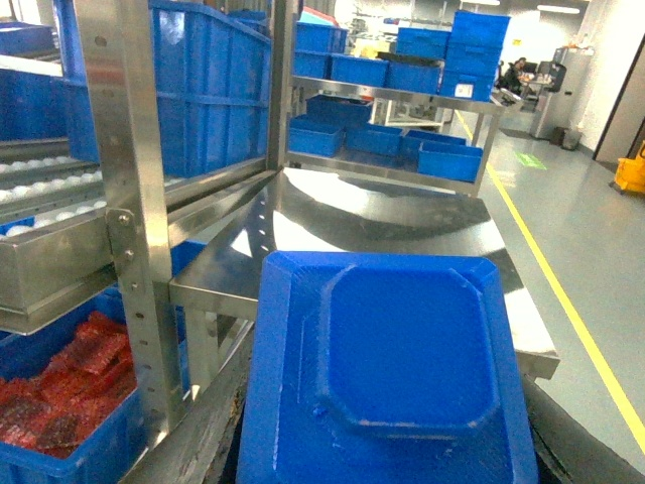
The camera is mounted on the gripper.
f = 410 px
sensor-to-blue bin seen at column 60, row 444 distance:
71.7 centimetres.
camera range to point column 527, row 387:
7.5 centimetres.
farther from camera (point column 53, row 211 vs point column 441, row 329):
Point column 53, row 211.
